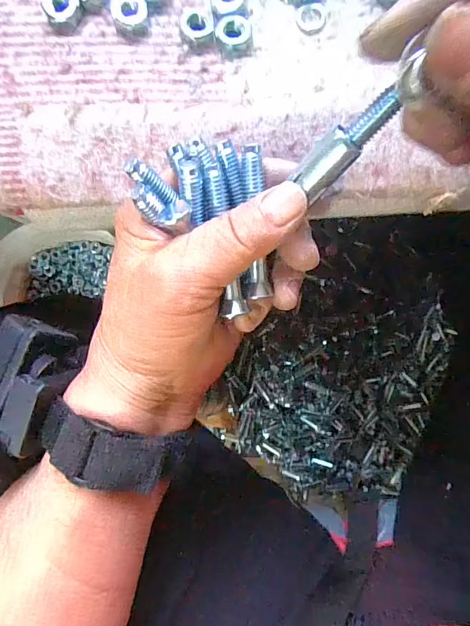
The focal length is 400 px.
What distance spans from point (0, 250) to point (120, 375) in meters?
0.469

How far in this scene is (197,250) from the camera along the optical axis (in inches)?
5.34

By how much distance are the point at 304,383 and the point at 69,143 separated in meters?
0.458

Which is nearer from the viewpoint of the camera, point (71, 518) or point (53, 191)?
point (71, 518)

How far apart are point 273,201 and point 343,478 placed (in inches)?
22.71

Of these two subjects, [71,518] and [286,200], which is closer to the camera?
[286,200]

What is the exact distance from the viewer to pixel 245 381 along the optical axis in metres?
0.622

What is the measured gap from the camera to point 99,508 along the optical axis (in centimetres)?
16.4

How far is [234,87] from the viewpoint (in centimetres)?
19.2

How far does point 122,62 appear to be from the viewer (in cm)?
19.2

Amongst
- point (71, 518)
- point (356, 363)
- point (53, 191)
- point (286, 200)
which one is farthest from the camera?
point (356, 363)

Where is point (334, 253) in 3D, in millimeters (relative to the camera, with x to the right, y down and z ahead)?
(148, -89, 595)

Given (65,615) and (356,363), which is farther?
(356,363)

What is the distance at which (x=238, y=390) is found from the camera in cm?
62.2

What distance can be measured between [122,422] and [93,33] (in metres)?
0.184

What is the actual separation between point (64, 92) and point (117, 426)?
0.501 ft

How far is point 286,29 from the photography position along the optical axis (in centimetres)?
19.8

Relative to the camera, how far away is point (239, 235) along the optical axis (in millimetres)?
136

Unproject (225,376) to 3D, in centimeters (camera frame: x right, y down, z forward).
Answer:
(-1.5, 10.0, 62.0)

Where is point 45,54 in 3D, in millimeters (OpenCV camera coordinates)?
(-90, -123, 189)

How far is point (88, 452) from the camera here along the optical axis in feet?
0.510

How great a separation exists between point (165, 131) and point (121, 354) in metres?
0.107

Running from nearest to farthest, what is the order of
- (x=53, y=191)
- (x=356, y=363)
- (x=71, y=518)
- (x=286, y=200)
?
(x=286, y=200) < (x=71, y=518) < (x=53, y=191) < (x=356, y=363)
